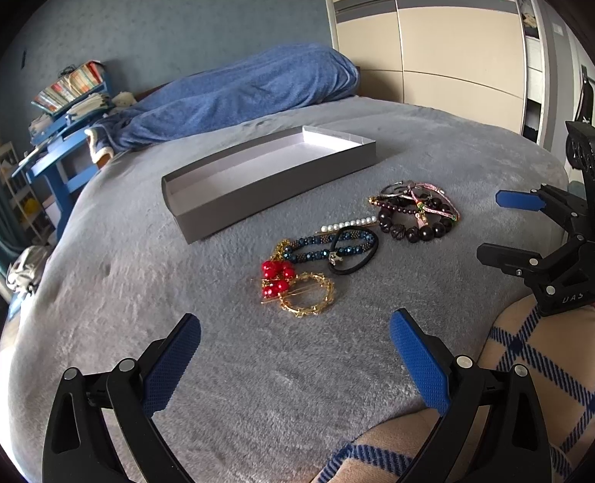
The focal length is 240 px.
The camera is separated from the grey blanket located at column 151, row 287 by 19.0 centimetres.
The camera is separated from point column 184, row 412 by 10.1 centimetres.
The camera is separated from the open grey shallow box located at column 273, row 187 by 25.5 centimetres.
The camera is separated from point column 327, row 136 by 40.1 centimetres.
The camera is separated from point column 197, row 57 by 124.7 centimetres.
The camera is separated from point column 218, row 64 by 135.6 centimetres.
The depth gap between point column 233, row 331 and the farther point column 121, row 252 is 10.1 centimetres.
